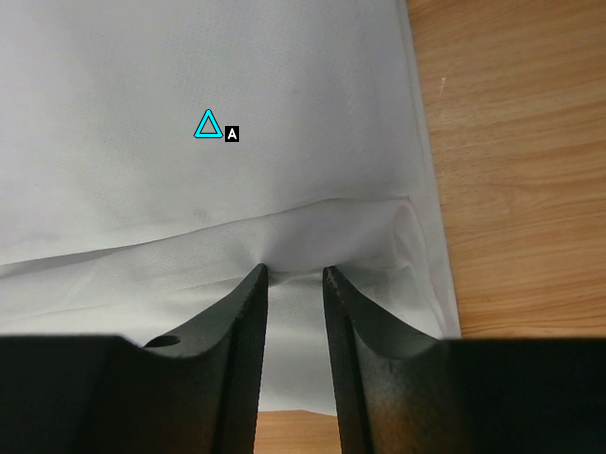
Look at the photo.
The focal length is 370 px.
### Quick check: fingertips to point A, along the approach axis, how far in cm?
2.9

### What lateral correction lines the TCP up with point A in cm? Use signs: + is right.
-3.1

